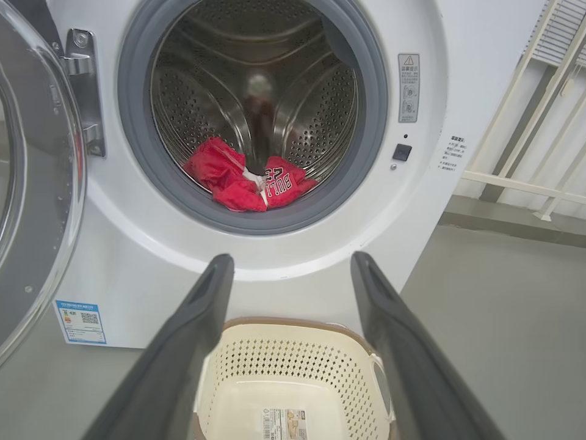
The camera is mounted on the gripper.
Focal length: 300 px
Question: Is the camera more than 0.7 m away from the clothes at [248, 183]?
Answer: No

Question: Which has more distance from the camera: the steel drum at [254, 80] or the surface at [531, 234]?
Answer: surface at [531, 234]

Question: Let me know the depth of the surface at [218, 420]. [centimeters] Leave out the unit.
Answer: 49.2

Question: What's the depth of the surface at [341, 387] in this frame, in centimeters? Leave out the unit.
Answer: 56.4

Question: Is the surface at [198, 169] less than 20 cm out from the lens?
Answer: No

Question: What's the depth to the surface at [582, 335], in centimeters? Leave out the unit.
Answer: 91.3

